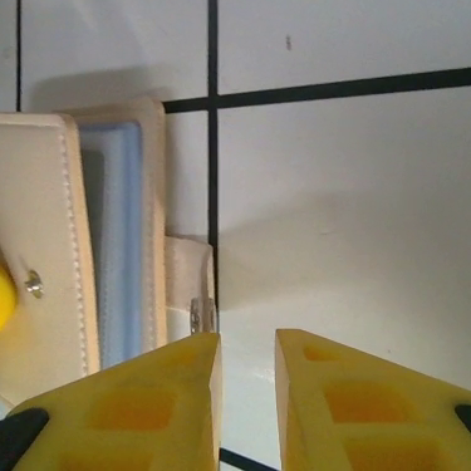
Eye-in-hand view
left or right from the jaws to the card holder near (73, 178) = left
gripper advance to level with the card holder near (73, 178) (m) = 0.05
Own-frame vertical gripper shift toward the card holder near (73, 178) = up
